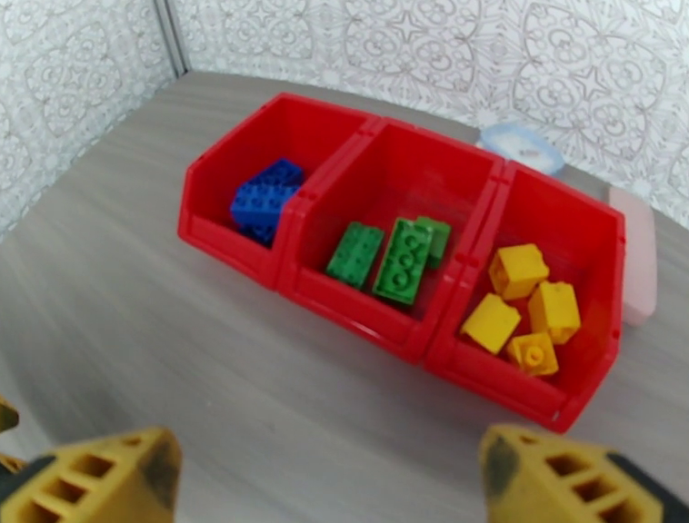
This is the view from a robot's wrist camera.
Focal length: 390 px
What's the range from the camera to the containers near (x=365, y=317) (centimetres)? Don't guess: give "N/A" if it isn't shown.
26.0 centimeters
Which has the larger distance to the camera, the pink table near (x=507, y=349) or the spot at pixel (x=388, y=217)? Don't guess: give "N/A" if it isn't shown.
N/A
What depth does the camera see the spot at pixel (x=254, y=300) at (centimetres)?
31.7 centimeters
